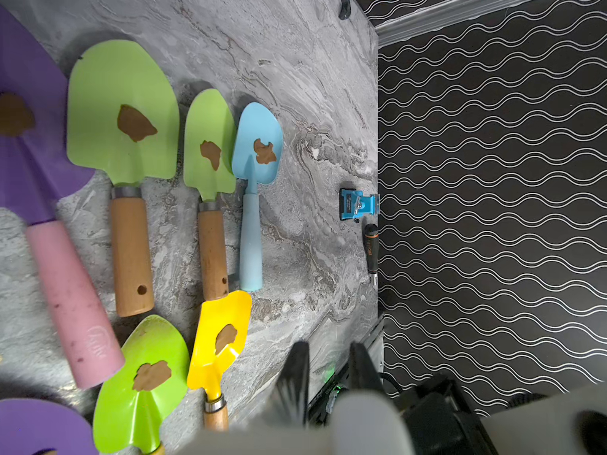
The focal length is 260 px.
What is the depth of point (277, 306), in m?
0.358
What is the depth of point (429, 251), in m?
0.673
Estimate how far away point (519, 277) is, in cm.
57.3
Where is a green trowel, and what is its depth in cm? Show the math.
Location: (122, 100)
Edge pixels: (118, 314), (125, 40)
Size in the image = √((125 - 118)² + (314 - 40)²) = 274 px
Real size ≈ 18.7 cm
Depth = focal length × real size / size in the image = 260 × 18.7 / 274 = 17.7 cm
